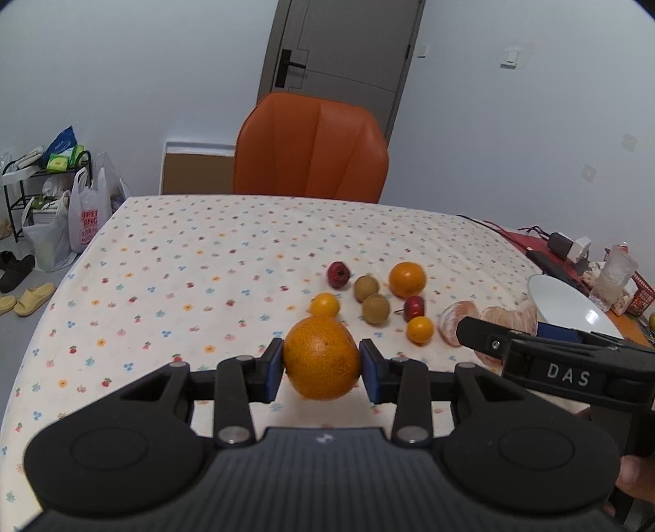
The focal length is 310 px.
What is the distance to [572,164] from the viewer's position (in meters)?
0.746

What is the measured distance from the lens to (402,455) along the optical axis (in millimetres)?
52

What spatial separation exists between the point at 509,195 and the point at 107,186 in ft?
6.110

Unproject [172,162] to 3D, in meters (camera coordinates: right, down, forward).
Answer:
(-0.843, -0.621, 1.470)

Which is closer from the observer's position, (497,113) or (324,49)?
(497,113)

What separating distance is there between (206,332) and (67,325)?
0.416 ft

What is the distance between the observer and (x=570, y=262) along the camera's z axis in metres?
0.612

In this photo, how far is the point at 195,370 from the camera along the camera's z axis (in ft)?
0.628

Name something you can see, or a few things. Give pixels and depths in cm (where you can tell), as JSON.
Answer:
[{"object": "flowered tablecloth", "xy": [184, 266], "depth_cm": 28.4}, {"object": "plastic cup", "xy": [616, 274]}, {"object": "orange chair", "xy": [311, 147], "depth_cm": 94.4}]

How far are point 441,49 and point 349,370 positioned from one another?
6.146ft

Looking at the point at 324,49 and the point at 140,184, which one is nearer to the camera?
the point at 324,49

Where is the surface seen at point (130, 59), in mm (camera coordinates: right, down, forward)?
(-1076, -1190, 1116)

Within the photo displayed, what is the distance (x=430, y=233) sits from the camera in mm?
491

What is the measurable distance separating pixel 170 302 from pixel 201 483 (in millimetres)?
227

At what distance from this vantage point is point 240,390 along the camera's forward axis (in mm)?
82

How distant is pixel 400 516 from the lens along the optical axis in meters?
0.037

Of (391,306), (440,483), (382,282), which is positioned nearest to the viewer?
(440,483)

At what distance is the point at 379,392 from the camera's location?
0.333ft
